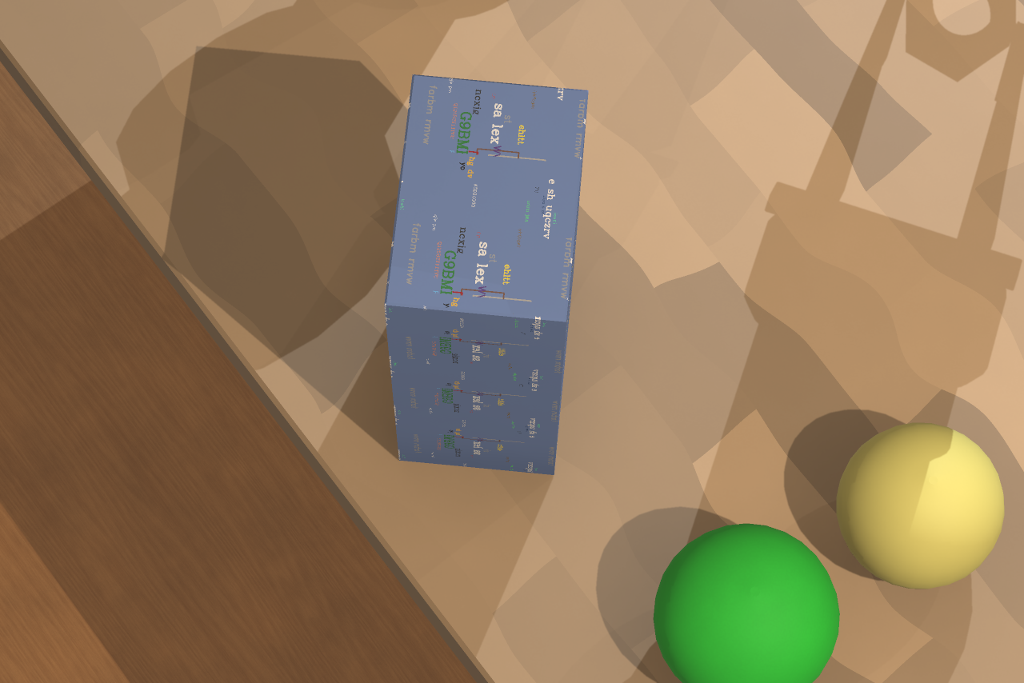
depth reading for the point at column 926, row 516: 41 in
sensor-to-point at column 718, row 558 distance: 40 in
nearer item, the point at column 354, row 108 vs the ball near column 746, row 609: the ball near column 746, row 609
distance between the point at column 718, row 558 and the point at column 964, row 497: 4 in
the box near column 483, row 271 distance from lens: 37 in
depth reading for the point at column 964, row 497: 41 in
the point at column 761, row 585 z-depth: 40 in
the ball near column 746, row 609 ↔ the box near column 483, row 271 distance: 7 in
